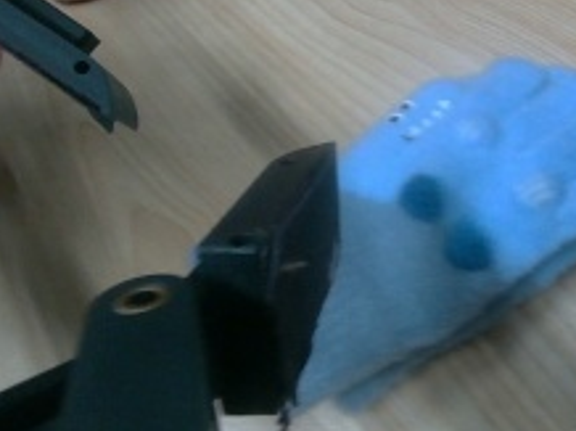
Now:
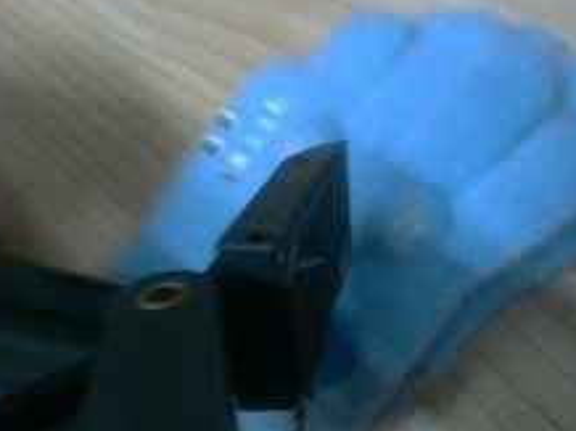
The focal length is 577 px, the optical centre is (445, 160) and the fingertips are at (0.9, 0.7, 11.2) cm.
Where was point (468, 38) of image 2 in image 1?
out of view
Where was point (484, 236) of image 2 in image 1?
out of view
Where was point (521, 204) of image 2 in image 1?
out of view
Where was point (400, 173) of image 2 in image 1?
[534, 162]
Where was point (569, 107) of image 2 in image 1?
out of view
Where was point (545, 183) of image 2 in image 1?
out of view
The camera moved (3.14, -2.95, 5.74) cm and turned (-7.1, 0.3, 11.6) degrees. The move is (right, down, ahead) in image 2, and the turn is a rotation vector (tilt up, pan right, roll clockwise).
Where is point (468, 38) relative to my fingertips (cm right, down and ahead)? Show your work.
In image 1: out of view, so can't triangulate
Estimated depth ≈ 12.5 cm
Right of the camera = (x - centre x) · depth / focal length = (468 - 445) · 12.5 / 577 = 0.5 cm
Down from the camera = (y - centre y) · depth / focal length = (38 - 160) · 12.5 / 577 = -2.6 cm
From the fingertips = (right, down, depth) - fingertips = (0.5, -2.6, 12.5) - (0.9, 0.7, 11.2) = (-0.4, -3.3, 1.3) cm
Between the fingers? no
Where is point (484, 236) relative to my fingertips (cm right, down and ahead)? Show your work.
In image 1: out of view, so can't triangulate
Estimated depth ≈ 10.9 cm
Right of the camera = (x - centre x) · depth / focal length = (484 - 445) · 10.9 / 577 = 0.7 cm
Down from the camera = (y - centre y) · depth / focal length = (236 - 160) · 10.9 / 577 = 1.4 cm
From the fingertips = (right, down, depth) - fingertips = (0.7, 1.4, 10.9) - (0.9, 0.7, 11.2) = (-0.2, 0.7, -0.3) cm
Between the fingers? yes
